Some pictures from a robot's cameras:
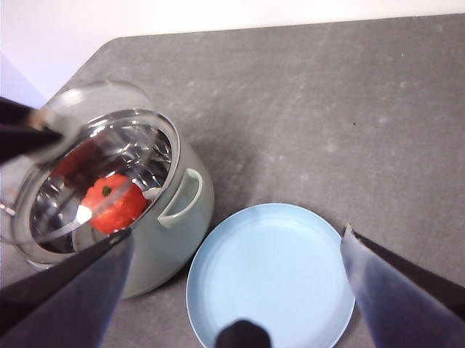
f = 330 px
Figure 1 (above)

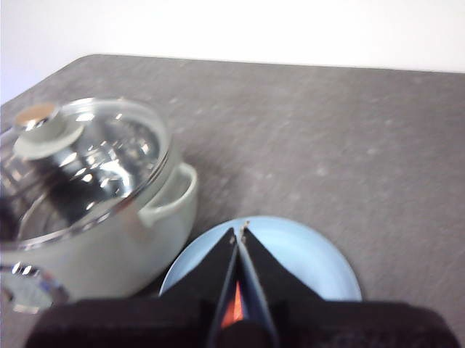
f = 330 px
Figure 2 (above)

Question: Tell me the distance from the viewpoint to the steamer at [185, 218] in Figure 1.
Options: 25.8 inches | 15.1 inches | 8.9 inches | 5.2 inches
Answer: 15.1 inches

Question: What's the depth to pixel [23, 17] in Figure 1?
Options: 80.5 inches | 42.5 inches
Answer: 42.5 inches

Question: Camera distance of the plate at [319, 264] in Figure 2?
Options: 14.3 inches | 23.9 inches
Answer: 14.3 inches

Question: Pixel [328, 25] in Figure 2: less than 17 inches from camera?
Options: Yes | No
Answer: No

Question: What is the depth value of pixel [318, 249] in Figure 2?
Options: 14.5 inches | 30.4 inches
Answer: 14.5 inches

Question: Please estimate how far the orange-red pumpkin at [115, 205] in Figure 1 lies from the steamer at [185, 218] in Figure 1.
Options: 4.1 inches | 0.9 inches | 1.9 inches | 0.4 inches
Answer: 4.1 inches

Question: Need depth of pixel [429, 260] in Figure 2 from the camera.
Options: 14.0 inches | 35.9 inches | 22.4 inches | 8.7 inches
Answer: 14.0 inches

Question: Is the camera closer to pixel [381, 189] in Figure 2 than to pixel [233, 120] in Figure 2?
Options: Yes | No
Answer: Yes

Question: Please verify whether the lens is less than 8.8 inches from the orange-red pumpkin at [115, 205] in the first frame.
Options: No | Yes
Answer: No

